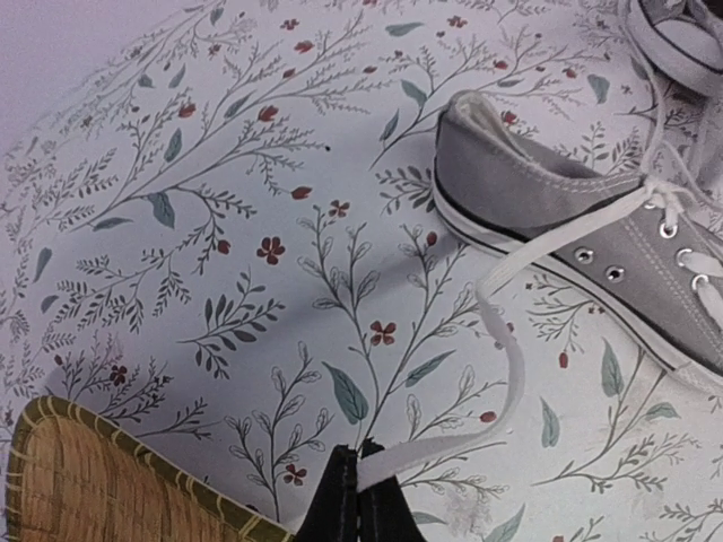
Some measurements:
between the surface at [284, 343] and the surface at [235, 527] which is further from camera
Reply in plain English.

The more distant is the surface at [284, 343].

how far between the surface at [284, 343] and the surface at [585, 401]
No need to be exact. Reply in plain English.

I'd say 16 cm.

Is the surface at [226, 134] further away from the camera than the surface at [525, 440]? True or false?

True.

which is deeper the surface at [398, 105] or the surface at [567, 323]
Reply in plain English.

The surface at [398, 105].

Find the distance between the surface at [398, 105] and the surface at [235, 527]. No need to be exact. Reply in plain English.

The distance is about 26 cm.

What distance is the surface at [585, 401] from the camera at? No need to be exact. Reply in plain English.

I'd say 17 cm.

